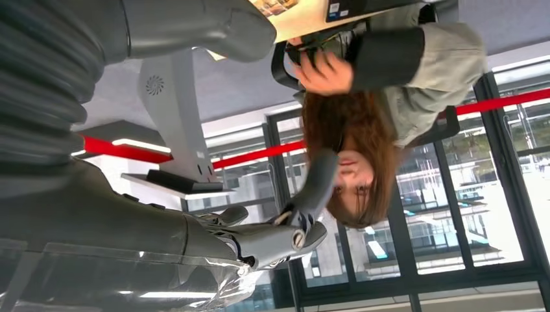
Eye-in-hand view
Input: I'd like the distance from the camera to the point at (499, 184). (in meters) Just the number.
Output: 3.15
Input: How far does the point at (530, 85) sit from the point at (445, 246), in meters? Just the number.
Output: 2.10
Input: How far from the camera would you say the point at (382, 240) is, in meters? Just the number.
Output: 3.34
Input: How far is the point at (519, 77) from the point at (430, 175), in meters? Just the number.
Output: 1.53
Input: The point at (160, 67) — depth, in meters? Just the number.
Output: 1.24
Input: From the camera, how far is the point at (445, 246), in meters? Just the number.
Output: 3.20
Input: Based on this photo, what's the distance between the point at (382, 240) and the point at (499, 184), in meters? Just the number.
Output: 1.46
